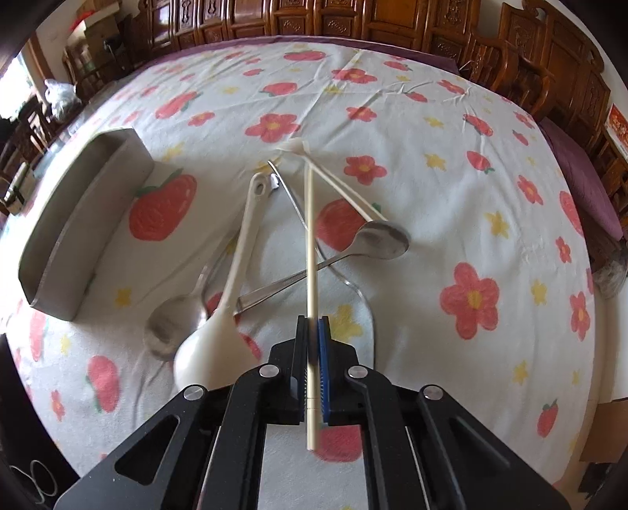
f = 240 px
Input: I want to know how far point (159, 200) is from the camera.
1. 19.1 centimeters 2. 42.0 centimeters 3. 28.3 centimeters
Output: 1.
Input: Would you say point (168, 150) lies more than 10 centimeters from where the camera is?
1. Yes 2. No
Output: 1.
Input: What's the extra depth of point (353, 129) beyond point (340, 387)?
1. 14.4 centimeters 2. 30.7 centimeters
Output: 1.
